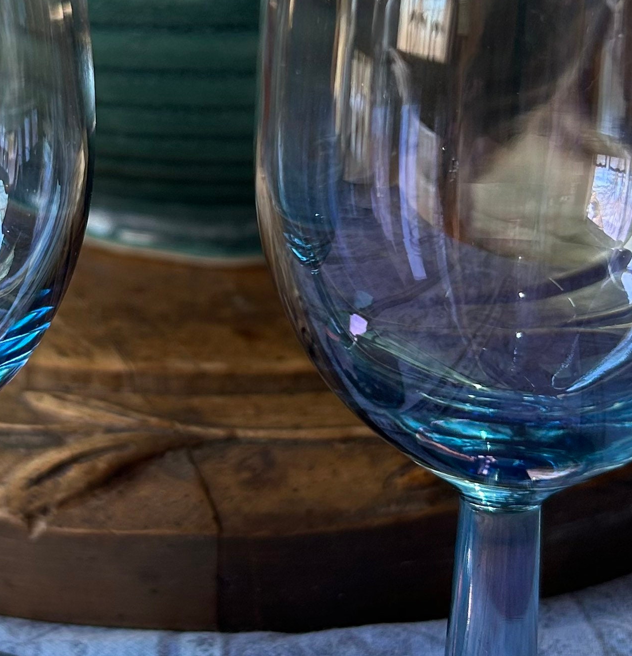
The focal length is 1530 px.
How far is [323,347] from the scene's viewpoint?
28cm

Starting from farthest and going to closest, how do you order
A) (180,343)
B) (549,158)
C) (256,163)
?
1. (180,343)
2. (256,163)
3. (549,158)

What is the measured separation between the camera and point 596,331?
0.27 metres

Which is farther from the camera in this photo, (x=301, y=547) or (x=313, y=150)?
(x=301, y=547)

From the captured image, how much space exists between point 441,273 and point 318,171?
27 millimetres

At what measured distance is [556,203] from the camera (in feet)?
0.83

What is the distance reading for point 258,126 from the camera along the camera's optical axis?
0.89ft

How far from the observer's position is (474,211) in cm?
25

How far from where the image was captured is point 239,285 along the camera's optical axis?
50 centimetres

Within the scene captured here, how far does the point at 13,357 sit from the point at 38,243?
26 millimetres

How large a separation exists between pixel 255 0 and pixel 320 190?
8.0 inches

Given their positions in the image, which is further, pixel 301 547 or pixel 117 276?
pixel 117 276

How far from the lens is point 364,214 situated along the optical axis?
256 millimetres

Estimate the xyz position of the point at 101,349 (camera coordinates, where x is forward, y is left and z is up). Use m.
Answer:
(0.44, 0.06, -0.01)

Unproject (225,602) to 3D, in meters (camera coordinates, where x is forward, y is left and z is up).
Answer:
(0.37, 0.02, -0.07)

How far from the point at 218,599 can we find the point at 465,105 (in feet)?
0.55

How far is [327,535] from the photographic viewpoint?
0.36m

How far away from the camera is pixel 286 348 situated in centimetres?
45

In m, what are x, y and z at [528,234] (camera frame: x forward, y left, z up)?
(0.26, -0.04, 0.02)

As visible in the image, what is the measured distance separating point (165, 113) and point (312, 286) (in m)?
0.21

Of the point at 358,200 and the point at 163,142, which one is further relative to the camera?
the point at 163,142

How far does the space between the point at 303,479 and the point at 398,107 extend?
147 millimetres

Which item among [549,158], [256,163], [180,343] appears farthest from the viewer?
[180,343]
